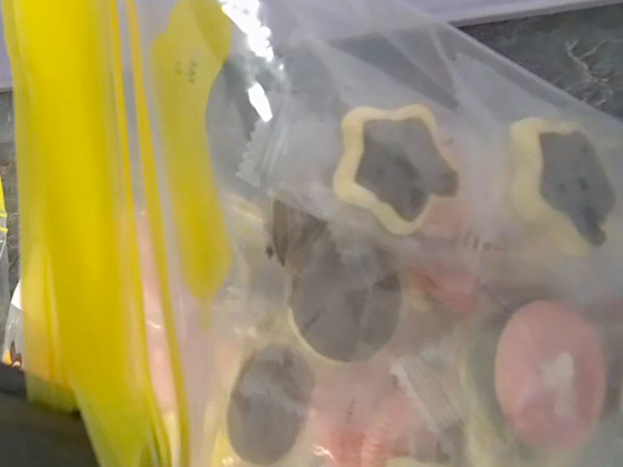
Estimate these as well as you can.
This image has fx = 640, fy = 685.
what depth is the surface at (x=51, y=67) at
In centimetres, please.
~8.0 cm.

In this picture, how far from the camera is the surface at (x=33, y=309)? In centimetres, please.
~8.4 cm.

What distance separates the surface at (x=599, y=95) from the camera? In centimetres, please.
~23.6 cm.

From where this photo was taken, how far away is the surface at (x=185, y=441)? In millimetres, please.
~100 mm.

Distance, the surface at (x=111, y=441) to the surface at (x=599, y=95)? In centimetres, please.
~20.1 cm.

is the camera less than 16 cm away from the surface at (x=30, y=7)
Yes.

